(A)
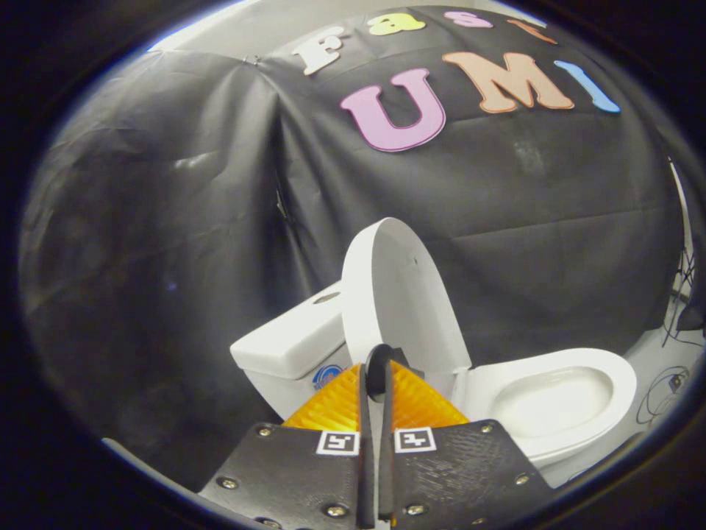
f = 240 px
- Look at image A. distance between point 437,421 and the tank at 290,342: 16.2 cm
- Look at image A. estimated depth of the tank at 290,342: 20.6 cm
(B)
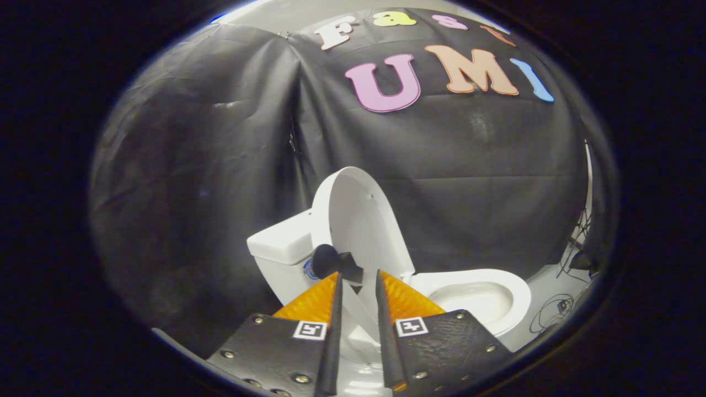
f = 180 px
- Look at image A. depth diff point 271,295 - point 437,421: 48.6 cm
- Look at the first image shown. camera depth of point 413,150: 63.7 cm
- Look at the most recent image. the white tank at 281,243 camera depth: 22.6 cm
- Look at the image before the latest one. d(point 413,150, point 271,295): 61.4 cm
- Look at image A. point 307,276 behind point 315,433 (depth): 59.8 cm
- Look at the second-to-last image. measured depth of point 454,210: 63.1 cm
